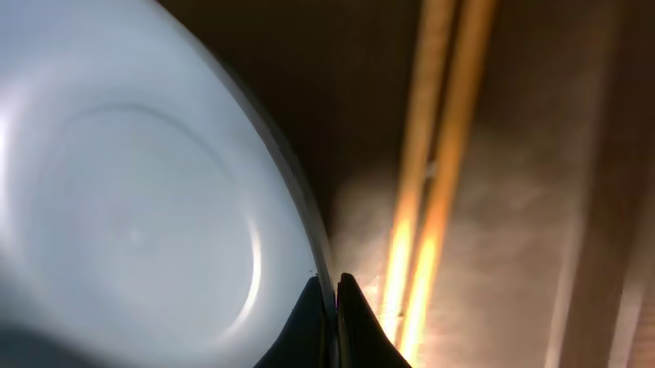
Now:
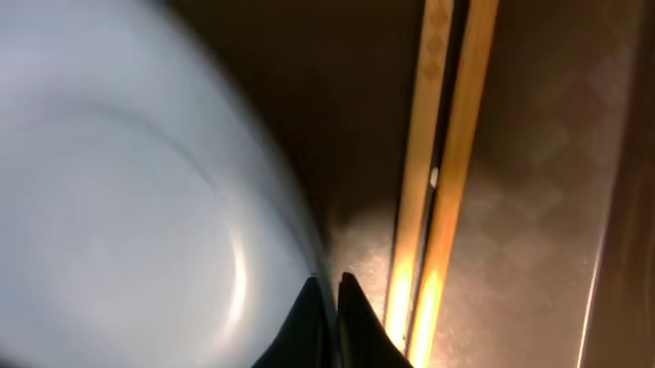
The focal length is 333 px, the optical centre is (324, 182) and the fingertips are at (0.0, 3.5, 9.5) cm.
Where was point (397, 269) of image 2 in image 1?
[396, 232]
